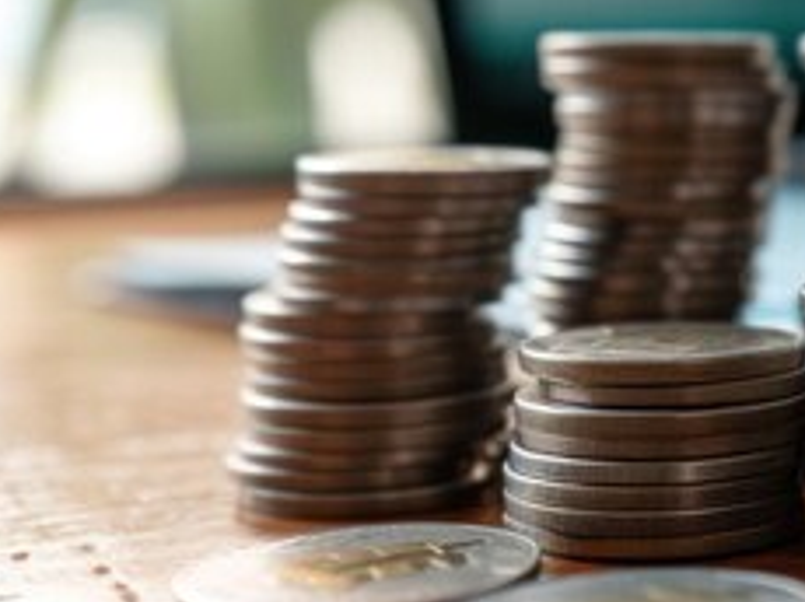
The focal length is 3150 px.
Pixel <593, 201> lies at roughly 26.0 cm from the camera.
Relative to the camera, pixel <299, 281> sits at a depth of 24.3 cm.
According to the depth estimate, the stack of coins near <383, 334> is 24.1 cm from the camera.
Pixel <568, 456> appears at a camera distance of 22.5 cm.
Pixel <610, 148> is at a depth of 26.1 cm.
